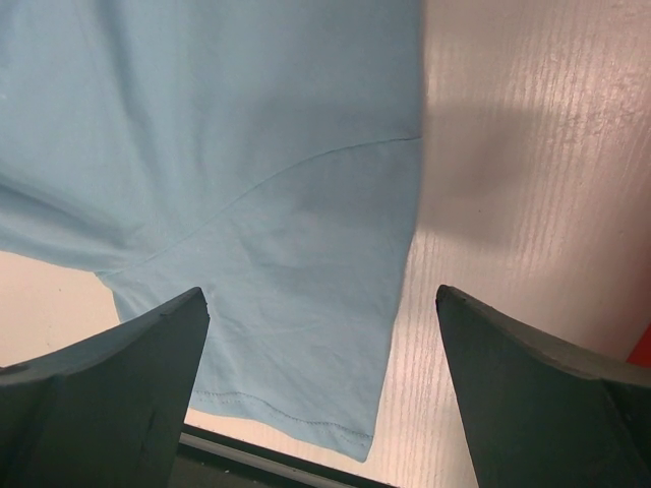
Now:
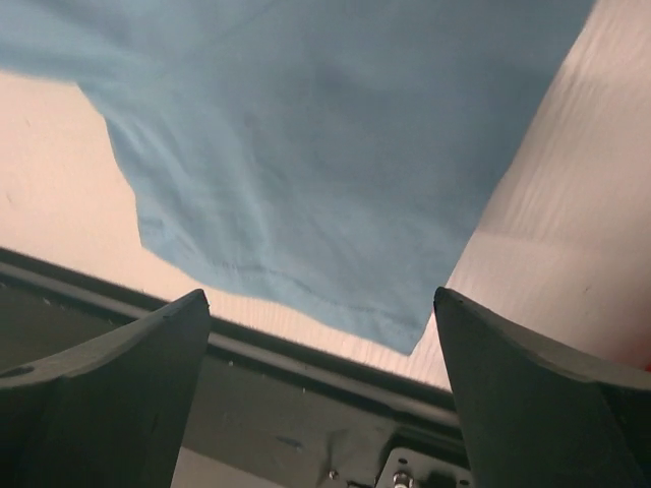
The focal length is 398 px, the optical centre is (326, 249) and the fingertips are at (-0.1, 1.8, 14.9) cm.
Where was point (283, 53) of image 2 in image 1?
[227, 247]
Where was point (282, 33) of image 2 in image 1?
[225, 235]
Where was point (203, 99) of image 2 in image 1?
[177, 276]
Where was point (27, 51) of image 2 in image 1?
[59, 252]
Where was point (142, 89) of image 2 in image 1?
[135, 272]
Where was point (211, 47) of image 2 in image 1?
[178, 244]
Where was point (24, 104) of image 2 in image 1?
[57, 282]
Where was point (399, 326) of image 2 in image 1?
[351, 437]
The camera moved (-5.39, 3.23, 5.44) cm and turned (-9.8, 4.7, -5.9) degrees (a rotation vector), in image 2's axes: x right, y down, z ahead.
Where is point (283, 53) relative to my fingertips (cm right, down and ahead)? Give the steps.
Same point in image 1: (227, 247)
Lens distortion: small
Corrected for the turn = (227, 247) rotated by (9.8, -4.7, 5.9) degrees = (194, 165)
Disparity in y = 165 - 53 = 112 px
Pixels from centre = 165 - 249 = -84 px
Depth = (focal length · move down - pixels from centre · move ahead) / disparity = (398 · 3.23 - (-84) · 5.44) / 112 = (1285.54 - (-456.96)) / 112 = 1742.5 / 112 = 15.6 cm
Right of the camera = (x - centre x) · depth / focal length = (283 - 326) · 15.6 / 398 = -1.7 cm
Down from the camera = (y - centre y) · depth / focal length = (53 - 249) · 15.6 / 398 = -7.7 cm
From the fingertips = (right, down, depth) - fingertips = (-1.7, -7.7, 15.6) - (-0.1, 1.8, 14.9) = (-1.6, -9.5, 0.7) cm
If I closed now, would that point be between the fingertips? no
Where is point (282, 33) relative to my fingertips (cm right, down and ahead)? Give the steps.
Same point in image 1: (225, 235)
Lens distortion: small
Corrected for the turn = (225, 235) rotated by (9.8, -4.7, 5.9) degrees = (192, 152)
Disparity in y = 152 - 33 = 119 px
Pixels from centre = 152 - 249 = -97 px
Depth = (focal length · move down - pixels from centre · move ahead) / disparity = (398 · 3.23 - (-97) · 5.44) / 119 = (1285.54 - (-527.68)) / 119 = 1813.22 / 119 = 15.2 cm
Right of the camera = (x - centre x) · depth / focal length = (282 - 326) · 15.2 / 398 = -1.7 cm
Down from the camera = (y - centre y) · depth / focal length = (33 - 249) · 15.2 / 398 = -8.2 cm
From the fingertips = (right, down, depth) - fingertips = (-1.7, -8.2, 15.2) - (-0.1, 1.8, 14.9) = (-1.6, -10.0, 0.3) cm
If I closed now, would that point be between the fingertips? no
